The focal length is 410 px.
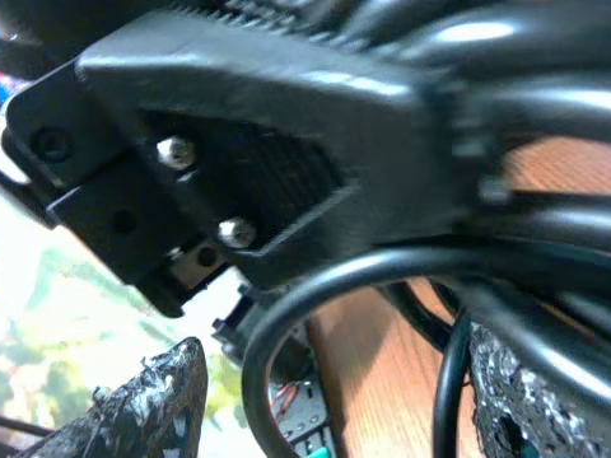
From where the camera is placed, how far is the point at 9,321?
1.162 metres

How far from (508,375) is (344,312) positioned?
0.552 meters

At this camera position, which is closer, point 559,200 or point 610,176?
point 559,200

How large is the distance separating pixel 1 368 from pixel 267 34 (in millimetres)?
1524

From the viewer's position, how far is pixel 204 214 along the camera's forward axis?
0.301 feet

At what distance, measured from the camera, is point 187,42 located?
0.062 metres

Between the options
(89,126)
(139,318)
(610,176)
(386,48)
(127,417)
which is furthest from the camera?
(139,318)

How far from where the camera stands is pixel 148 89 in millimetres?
69

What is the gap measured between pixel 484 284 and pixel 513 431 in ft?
0.123

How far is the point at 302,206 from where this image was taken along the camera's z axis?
7.7 centimetres

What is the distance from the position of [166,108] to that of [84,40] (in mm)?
50

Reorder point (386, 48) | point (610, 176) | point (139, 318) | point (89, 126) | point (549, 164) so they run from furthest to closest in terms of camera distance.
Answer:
point (139, 318)
point (549, 164)
point (610, 176)
point (89, 126)
point (386, 48)

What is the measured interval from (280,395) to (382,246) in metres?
0.523

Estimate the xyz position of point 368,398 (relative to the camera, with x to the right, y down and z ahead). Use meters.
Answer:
(0.077, 0.206, 0.498)

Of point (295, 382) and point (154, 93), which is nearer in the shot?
point (154, 93)

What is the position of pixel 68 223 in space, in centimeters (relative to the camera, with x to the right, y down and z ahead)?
(-5.5, -0.1, 9.8)

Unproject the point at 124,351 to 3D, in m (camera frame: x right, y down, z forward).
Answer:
(-0.544, 0.370, 1.269)

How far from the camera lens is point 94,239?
10.1 centimetres

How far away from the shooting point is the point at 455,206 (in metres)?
0.044

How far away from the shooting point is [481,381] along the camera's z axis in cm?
8.9

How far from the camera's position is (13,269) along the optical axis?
1093mm

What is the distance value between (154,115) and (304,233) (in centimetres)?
3.6

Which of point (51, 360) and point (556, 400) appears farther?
point (51, 360)
